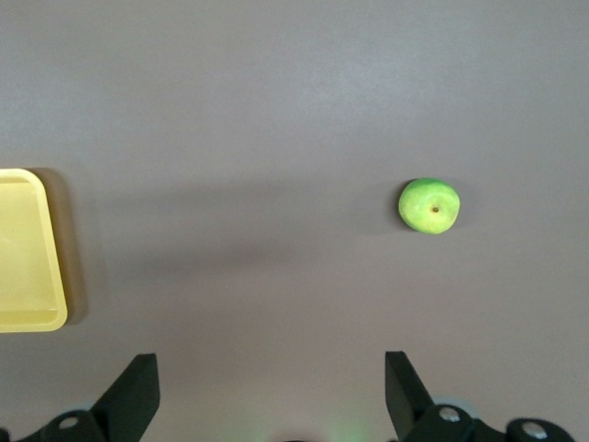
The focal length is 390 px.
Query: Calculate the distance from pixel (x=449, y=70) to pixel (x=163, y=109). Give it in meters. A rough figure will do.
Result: 0.42 m
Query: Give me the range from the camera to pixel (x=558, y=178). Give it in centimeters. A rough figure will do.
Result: 58 cm
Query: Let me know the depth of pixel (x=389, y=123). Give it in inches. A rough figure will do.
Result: 22 in
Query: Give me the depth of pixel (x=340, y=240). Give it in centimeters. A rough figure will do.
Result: 61 cm
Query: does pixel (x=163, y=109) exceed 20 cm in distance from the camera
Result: yes
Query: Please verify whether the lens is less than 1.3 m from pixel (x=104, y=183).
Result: yes
